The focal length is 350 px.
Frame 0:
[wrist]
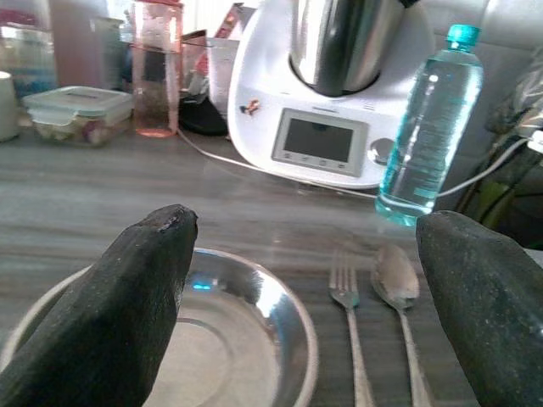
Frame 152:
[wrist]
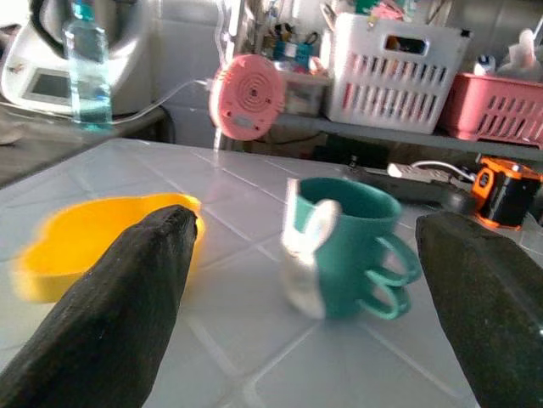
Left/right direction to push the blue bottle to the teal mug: right.
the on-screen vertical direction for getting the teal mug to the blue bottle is up
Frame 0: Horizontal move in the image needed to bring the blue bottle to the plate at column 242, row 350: left.
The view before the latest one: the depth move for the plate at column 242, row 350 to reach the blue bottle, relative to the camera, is farther
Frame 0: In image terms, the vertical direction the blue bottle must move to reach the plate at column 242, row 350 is down.
